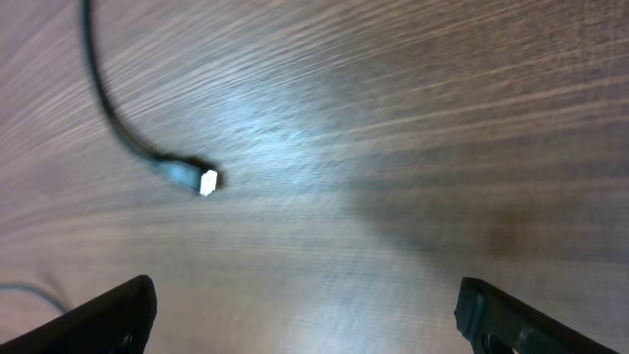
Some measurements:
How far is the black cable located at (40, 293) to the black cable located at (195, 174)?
32.2 centimetres
